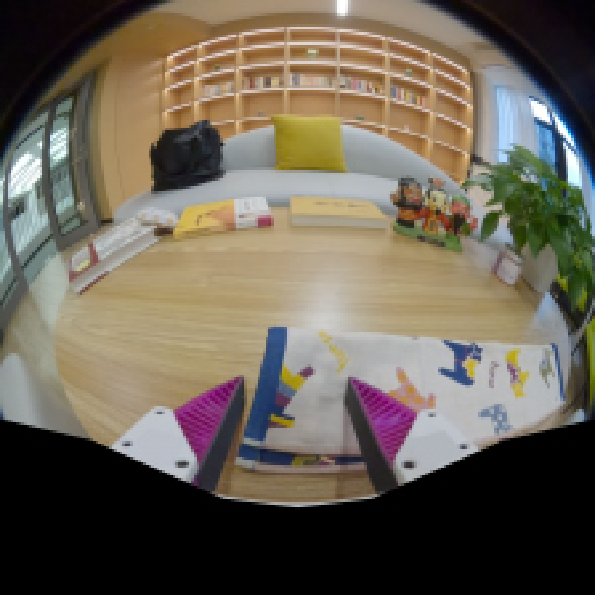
Q1. If I'm looking through this camera, how far away is point (168, 415) in mm? Number only.
A1. 90

Q2. Point (168, 415) and point (487, 272): distance in mm? Number only.
A2. 557

Q3. Which one is less deep in the scene, point (487, 272) or point (298, 160)?
A3. point (487, 272)

Q4. Tell me if point (487, 266) is beyond 270 millimetres from the camera. Answer yes or no.
A4. yes

Q5. What's the range from the camera to point (397, 466) in mm? Number only.
A5. 63

Q6. closest to cam between point (349, 266) and point (131, 150)?
A6. point (349, 266)

